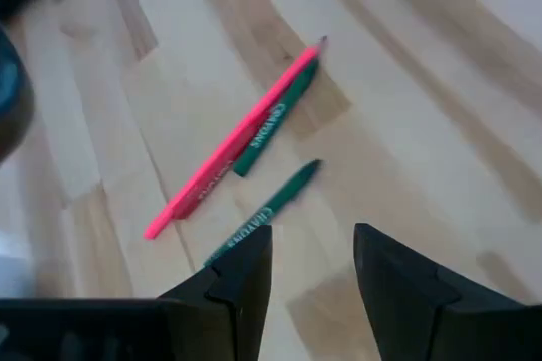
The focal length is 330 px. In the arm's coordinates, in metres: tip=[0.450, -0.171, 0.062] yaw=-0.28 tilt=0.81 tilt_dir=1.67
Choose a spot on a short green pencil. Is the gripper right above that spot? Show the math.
Short green pencil: pixel (263, 213)
Going straight down, the gripper lands at: (350, 265)
Offset right in the picture ~ -0.046 m
Offset up in the picture ~ 0.030 m
Picture right, in the arm's axes = (cos(yaw), sin(yaw)) = (cos(-0.28), sin(-0.28)) = (0.961, -0.276)
Picture up, in the arm's axes = (-sin(yaw), cos(yaw)) = (0.276, 0.961)
Move = offset right * picture right + offset up * picture up = -0.046 * (0.961, -0.276) + 0.030 * (0.276, 0.961) = (-0.036, 0.042) m
New position = tip + move = (0.450, -0.171) + (-0.036, 0.042) = (0.414, -0.129) m
Length of the move = sqrt((-0.036)**2 + 0.042**2) = 0.055 m
Lined up (within 0.02 m)? 0.055 >= 0.02, so no
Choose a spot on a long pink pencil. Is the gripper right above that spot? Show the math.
Long pink pencil: pixel (228, 149)
Going straight down, the gripper lands at: (350, 265)
Offset right in the picture ~ -0.069 m
Offset up in the picture ~ 0.074 m
Picture right, in the arm's axes = (cos(yaw), sin(yaw)) = (cos(-0.28), sin(-0.28)) = (0.961, -0.276)
Picture up, in the arm's axes = (-sin(yaw), cos(yaw)) = (0.276, 0.961)
Move = offset right * picture right + offset up * picture up = -0.069 * (0.961, -0.276) + 0.074 * (0.276, 0.961) = (-0.046, 0.090) m
New position = tip + move = (0.450, -0.171) + (-0.046, 0.090) = (0.404, -0.081) m
Length of the move = sqrt((-0.046)**2 + 0.090**2) = 0.101 m
Lined up (within 0.02 m)? 0.101 >= 0.02, so no
